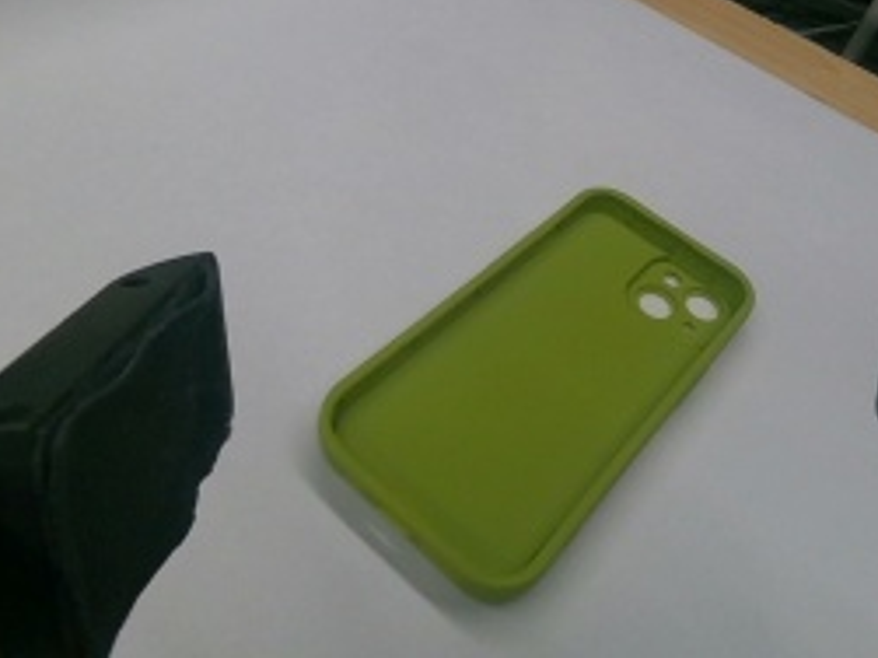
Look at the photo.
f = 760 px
How far is the green phone case from where the picture was taken in millimeters?
Approx. 227 mm
Can the hand, opened 180 mm, get around the green phone case? Answer yes or no.
Yes
